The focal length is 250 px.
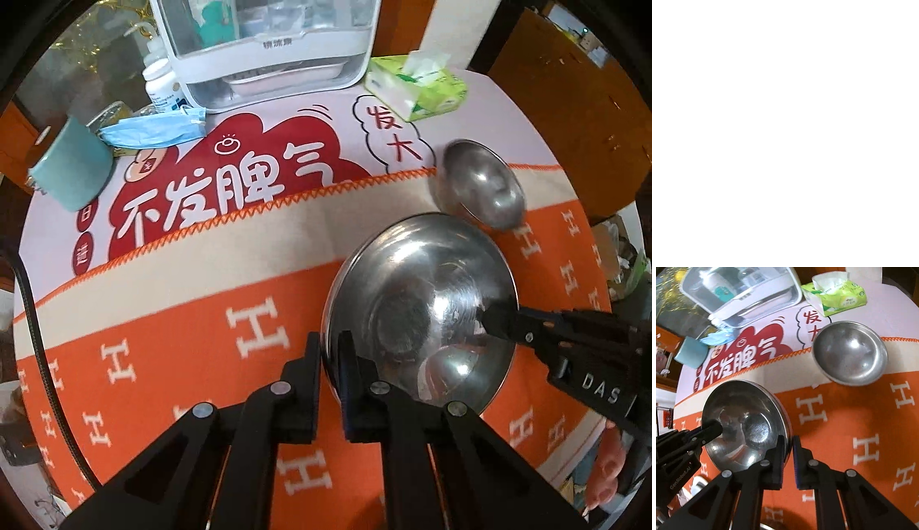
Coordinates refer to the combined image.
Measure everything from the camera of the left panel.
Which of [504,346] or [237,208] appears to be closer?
[504,346]

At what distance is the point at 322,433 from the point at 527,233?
0.353 metres

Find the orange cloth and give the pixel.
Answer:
(163, 326)

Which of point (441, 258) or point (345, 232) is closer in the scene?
point (441, 258)

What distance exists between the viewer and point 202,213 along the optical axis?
23.9cm

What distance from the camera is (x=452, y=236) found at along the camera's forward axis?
134mm

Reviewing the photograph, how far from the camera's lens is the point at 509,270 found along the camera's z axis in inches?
4.89

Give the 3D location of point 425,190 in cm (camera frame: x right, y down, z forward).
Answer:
(11.6, -9.8, 25.9)

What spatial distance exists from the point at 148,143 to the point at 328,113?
9.76 inches

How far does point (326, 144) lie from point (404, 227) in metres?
0.190

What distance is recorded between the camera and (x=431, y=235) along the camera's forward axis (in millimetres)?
136

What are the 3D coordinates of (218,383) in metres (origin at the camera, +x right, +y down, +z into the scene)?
(-0.098, 0.097, 0.201)

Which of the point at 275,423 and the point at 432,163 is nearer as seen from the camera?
the point at 275,423

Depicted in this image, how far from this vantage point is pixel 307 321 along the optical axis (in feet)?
0.721

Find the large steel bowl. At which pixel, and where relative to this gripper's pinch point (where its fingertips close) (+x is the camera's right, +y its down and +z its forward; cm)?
(420, 294), offset (5.9, -2.4, 1.5)

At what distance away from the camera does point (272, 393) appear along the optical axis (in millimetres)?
74

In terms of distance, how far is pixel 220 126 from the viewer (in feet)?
0.886

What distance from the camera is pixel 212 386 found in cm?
20.0

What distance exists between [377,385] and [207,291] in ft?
0.632
